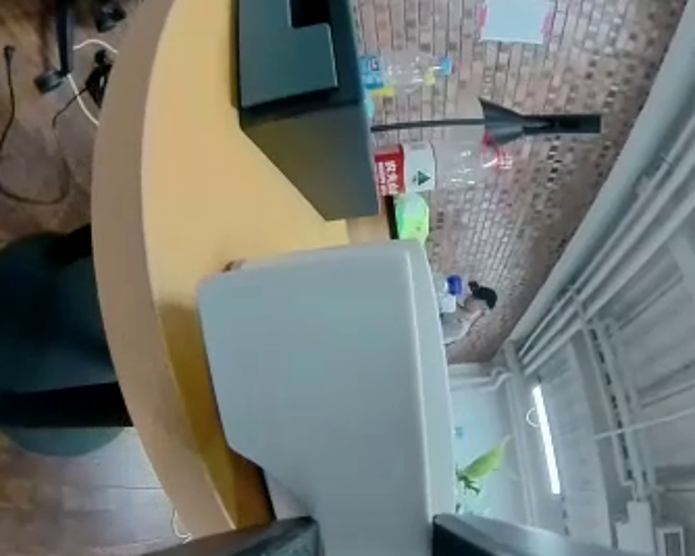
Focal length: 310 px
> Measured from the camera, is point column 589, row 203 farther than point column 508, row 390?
Nope.
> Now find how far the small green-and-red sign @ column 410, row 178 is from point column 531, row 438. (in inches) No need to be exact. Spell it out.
One hundred forty-one inches.
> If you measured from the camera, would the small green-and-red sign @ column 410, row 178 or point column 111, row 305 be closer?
Point column 111, row 305.
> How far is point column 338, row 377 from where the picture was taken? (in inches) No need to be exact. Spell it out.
Four inches.
